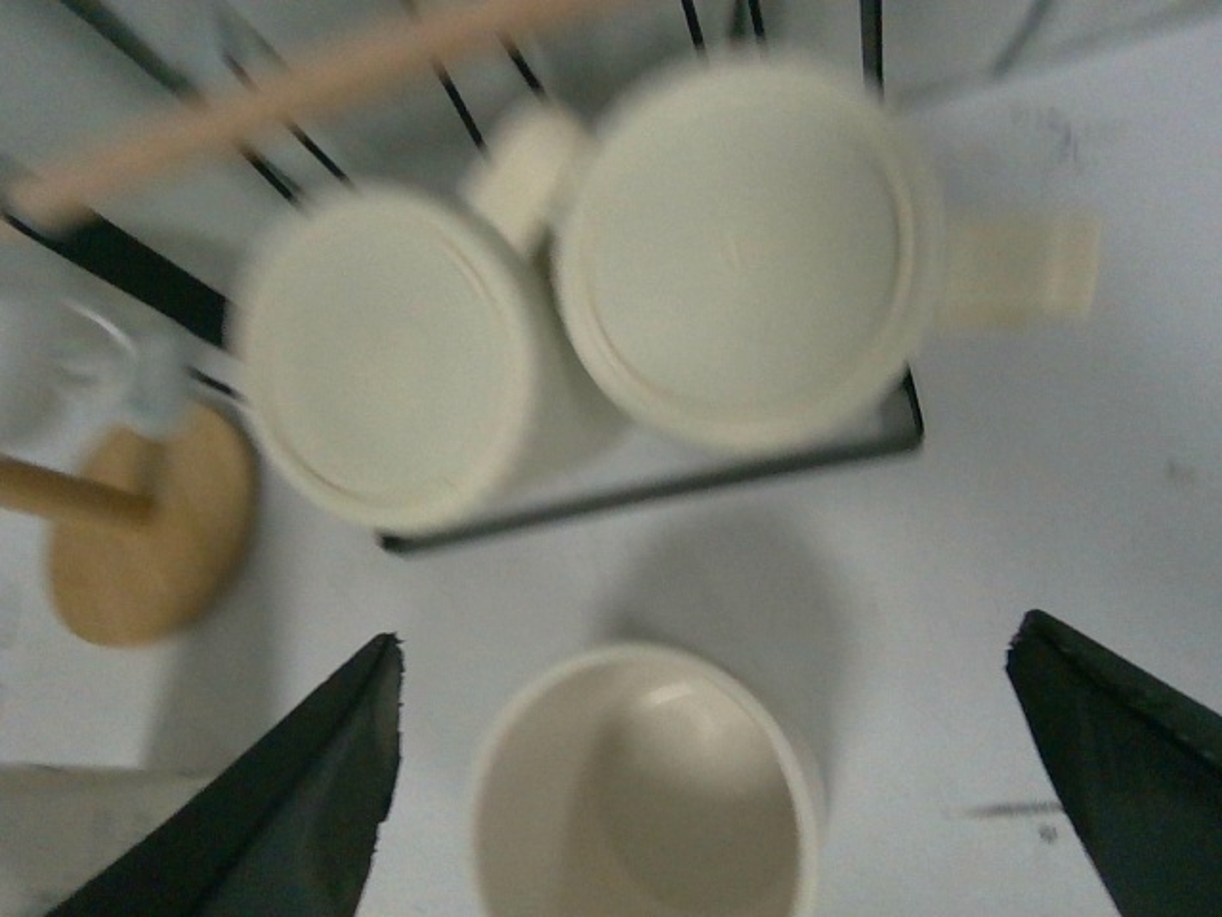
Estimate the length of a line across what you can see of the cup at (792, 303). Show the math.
Actual span ≈ 6.8 cm
Opposite edges: (708, 446), (899, 126)
Span in pixels = √((899 − 708)² + (446 − 126)²) = 373 px
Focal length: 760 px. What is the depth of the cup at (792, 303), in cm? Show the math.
Depth = focal length × actual span ÷ span in pixels = 760 × 6.8 ÷ 373 = 13.9 cm
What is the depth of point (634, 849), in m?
0.265
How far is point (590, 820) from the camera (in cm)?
26.1
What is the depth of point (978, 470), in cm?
27.1
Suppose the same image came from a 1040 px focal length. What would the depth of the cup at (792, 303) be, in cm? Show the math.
Depth = focal length × actual span ÷ span in pixels = 1040 × 6.8 ÷ 373 = 19.0 cm
